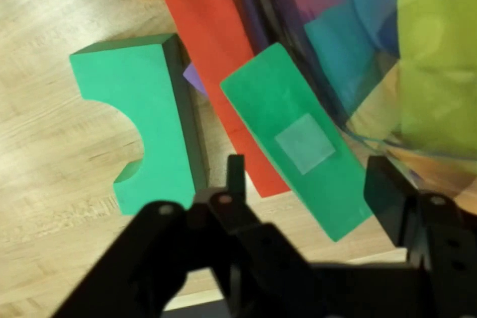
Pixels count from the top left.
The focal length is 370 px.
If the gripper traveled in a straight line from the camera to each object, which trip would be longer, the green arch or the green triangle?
The green arch.
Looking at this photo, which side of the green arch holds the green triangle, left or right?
Right.
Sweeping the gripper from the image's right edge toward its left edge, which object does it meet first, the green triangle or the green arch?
The green triangle.
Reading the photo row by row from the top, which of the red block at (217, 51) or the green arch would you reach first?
The red block.
